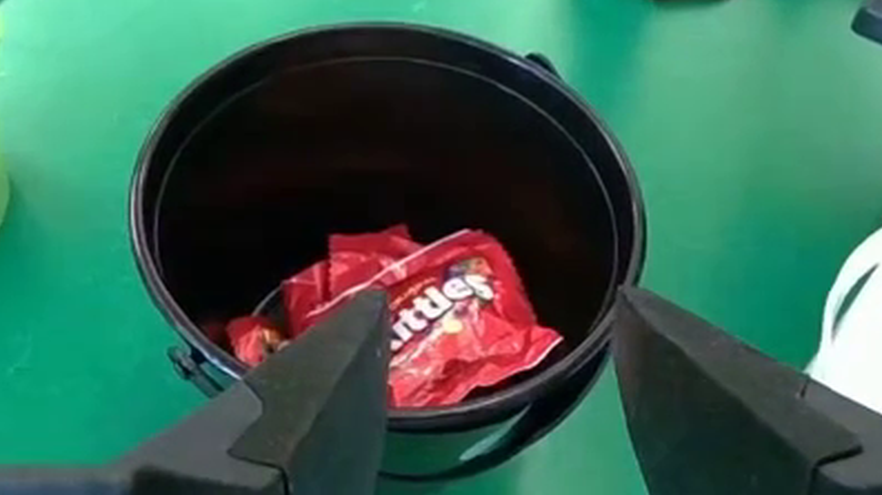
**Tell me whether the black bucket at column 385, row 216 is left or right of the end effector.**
Left

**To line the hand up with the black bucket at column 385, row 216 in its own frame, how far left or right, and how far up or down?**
Left by 3.5 cm, down by 5.2 cm

